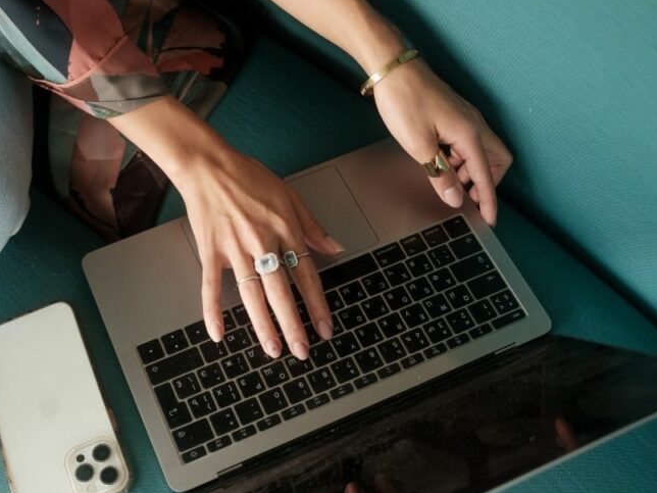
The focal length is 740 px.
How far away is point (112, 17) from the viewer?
2.32 ft

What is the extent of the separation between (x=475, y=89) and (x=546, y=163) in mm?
109

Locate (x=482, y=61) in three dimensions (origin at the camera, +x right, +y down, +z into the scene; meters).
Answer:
(0.15, -0.19, 0.76)

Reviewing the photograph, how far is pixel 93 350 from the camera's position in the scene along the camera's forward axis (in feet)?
2.48

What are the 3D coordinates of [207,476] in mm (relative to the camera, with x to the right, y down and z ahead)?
(-113, 214, 684)

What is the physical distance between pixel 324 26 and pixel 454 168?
21 centimetres

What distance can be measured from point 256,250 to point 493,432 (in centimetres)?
28

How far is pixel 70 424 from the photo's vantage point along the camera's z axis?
709 millimetres

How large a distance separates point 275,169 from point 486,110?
24cm

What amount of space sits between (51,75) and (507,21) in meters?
0.43

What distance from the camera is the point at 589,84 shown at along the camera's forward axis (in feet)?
2.26

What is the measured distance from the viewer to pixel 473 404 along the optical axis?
2.34 feet

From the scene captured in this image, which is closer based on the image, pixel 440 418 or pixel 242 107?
pixel 440 418

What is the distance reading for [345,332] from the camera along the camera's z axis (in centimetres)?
74

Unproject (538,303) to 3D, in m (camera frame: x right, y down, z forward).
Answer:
(0.22, 0.06, 0.78)

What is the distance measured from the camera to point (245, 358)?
727 mm

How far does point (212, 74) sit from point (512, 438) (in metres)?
0.53

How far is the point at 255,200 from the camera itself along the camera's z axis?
0.73 meters

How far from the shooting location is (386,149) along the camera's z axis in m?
0.85

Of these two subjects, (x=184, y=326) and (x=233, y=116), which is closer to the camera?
(x=184, y=326)
